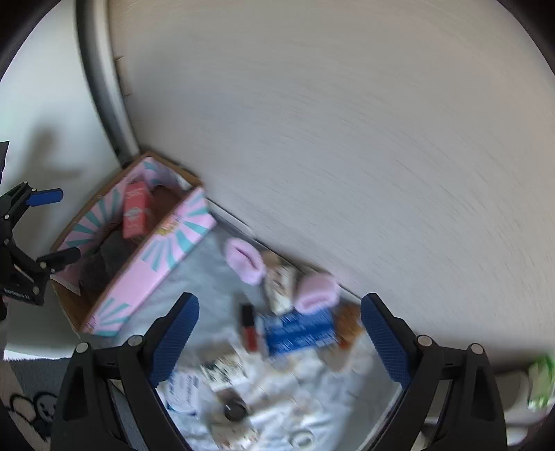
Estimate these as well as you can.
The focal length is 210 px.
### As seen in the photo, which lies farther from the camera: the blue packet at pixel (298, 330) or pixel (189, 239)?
Pixel (189, 239) is the farther one.

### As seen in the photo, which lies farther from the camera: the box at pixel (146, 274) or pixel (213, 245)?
Pixel (213, 245) is the farther one.

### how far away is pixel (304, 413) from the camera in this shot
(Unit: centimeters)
25 cm from the camera.

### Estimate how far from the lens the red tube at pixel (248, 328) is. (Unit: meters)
I'd estimate 0.30 m.

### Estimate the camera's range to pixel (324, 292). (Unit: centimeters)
The depth is 29 cm.

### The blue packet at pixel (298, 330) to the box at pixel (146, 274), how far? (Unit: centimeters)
26 cm

